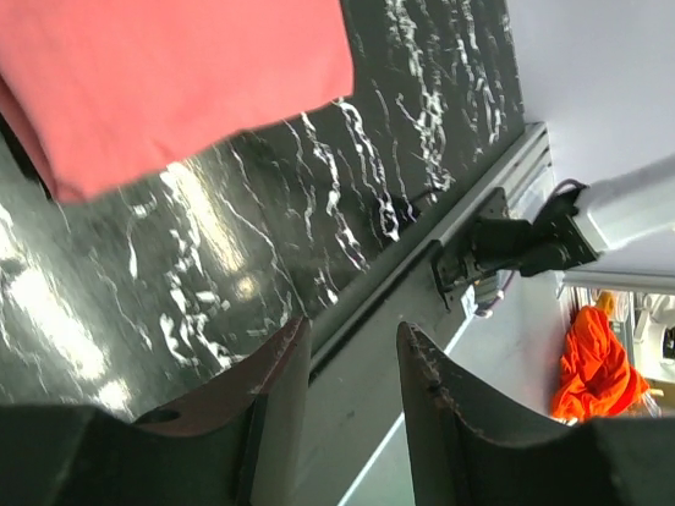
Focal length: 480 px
Looking at this photo, what's the depth of the spot at (x=398, y=312), in centimetres? Tell me briefly.
The depth is 48.6 centimeters.
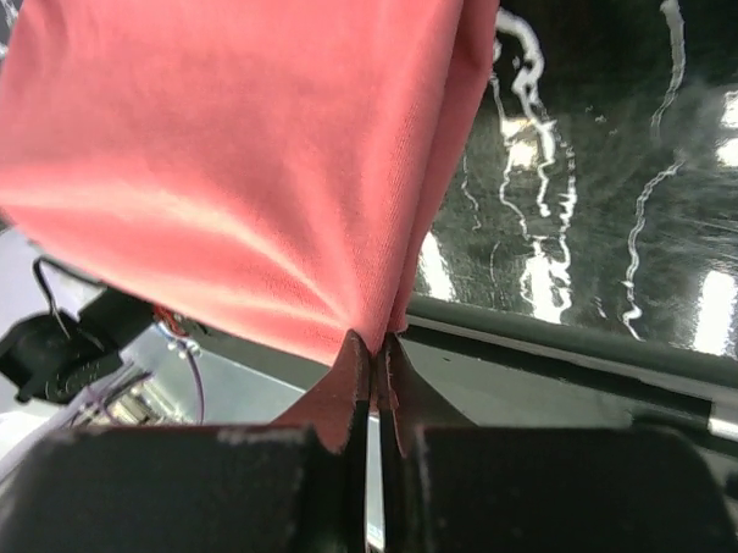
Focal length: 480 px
Looking at this photo, what's the depth of the spot at (x=96, y=28), in centimetres? Tell me briefly.
The depth is 23.3 centimeters.
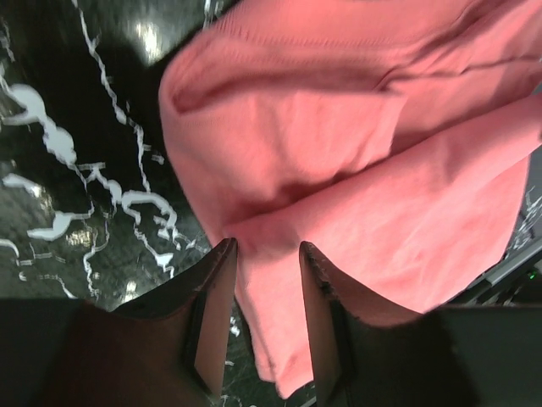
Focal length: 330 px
Looking at this photo, what's the depth of the spot at (x=93, y=101), in centimetres? Tell me briefly.
The depth is 11.5 centimeters.
